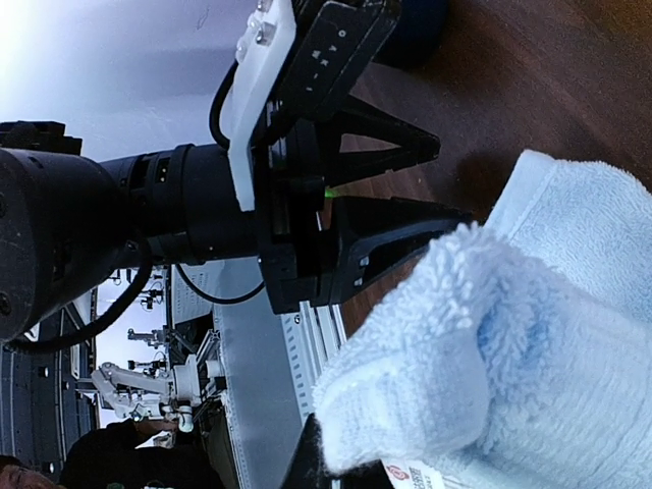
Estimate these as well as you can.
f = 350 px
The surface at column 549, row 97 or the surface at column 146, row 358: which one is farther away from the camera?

The surface at column 146, row 358

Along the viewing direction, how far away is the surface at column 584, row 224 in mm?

118 mm

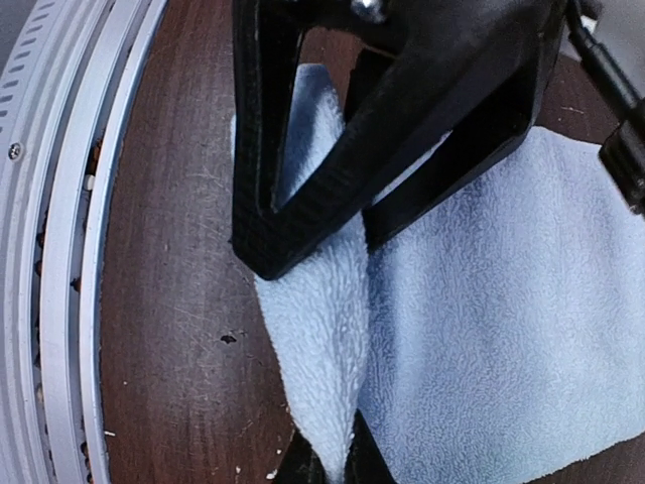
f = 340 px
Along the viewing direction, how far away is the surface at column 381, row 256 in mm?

135 mm

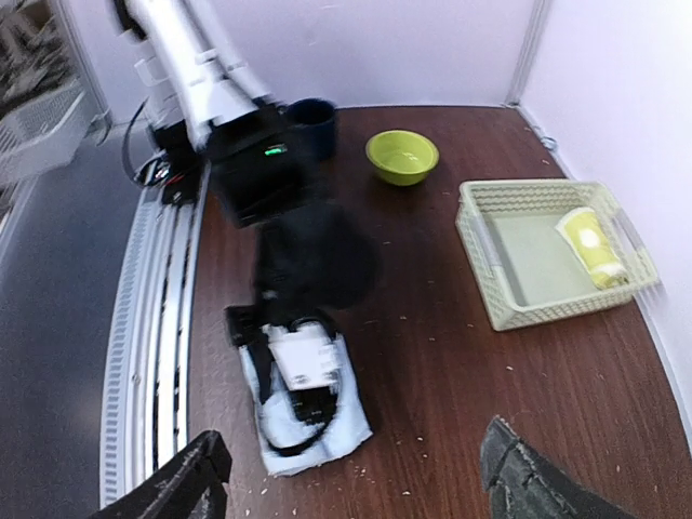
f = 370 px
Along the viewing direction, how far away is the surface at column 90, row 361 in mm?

410 mm

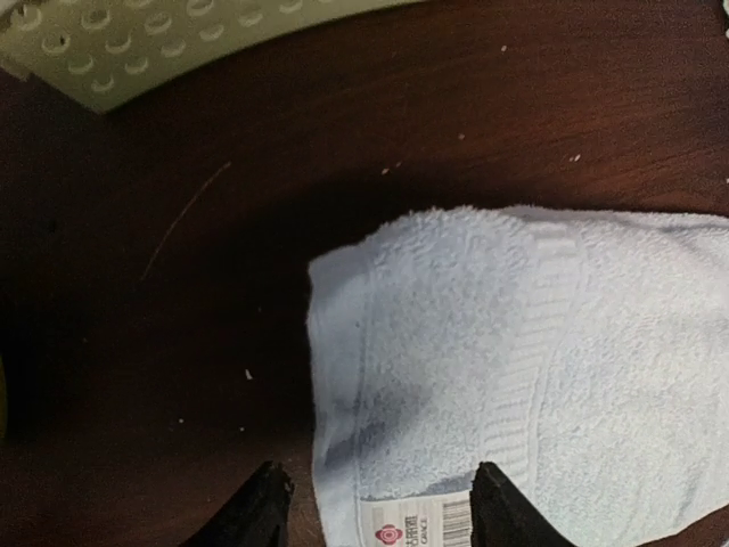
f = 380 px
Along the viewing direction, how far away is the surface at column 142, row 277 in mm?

126 mm

